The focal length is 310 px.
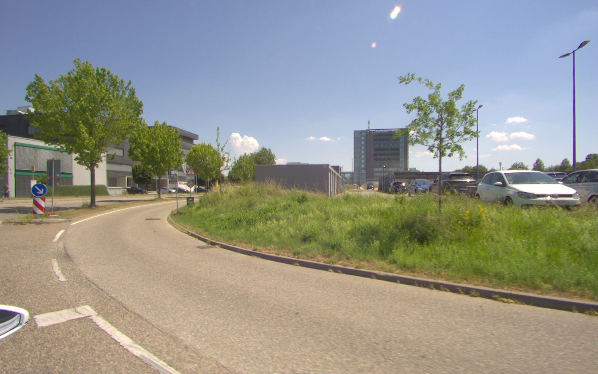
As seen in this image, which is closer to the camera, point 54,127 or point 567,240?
point 567,240

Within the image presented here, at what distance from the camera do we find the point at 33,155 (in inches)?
1497

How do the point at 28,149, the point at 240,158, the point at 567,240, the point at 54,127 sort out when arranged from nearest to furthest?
the point at 567,240
the point at 54,127
the point at 28,149
the point at 240,158

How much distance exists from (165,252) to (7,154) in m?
32.4

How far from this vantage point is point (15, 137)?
118 ft

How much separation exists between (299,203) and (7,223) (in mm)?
12764

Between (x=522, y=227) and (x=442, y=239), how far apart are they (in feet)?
6.25

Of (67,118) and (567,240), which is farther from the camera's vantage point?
(67,118)

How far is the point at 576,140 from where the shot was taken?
2171 cm

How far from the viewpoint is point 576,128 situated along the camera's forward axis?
21.7 metres

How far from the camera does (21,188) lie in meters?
36.6

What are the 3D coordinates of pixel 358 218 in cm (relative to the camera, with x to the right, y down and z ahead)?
(181, 77, 943)

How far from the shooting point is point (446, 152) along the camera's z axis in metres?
7.68

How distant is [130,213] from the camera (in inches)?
806

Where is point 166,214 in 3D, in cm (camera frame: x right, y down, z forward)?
(-884, 140, 2028)

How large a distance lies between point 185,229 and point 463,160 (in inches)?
398

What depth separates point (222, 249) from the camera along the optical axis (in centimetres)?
891

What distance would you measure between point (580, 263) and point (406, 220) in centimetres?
350

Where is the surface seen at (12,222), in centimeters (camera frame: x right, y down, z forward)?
(-1264, 125, 1345)

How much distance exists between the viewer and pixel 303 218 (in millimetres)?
10390

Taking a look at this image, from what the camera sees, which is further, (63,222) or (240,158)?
(240,158)

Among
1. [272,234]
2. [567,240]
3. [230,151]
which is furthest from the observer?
[230,151]

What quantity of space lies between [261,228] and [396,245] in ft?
15.3
